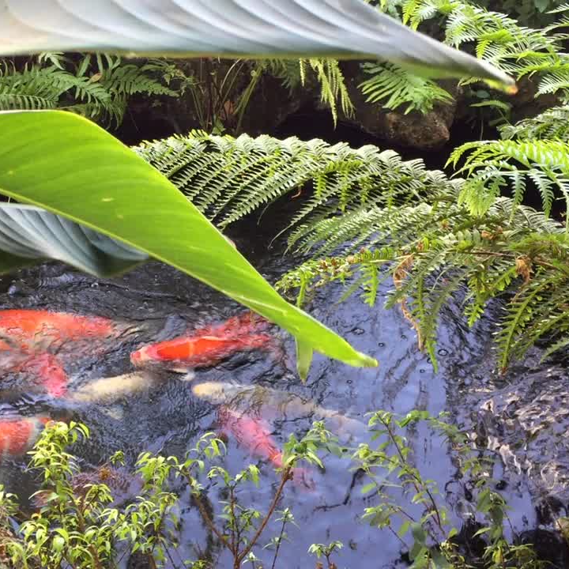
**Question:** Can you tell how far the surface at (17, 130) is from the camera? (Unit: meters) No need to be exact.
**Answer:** 0.93 m

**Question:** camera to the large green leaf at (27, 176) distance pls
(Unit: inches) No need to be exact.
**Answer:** 38 in

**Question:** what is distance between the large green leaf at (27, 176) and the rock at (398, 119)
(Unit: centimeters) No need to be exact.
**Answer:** 318 cm

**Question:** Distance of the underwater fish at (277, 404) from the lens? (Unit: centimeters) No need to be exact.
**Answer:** 254 cm

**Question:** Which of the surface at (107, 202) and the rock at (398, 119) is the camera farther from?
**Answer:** The rock at (398, 119)

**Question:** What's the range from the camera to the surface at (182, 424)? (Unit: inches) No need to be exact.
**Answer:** 100 in

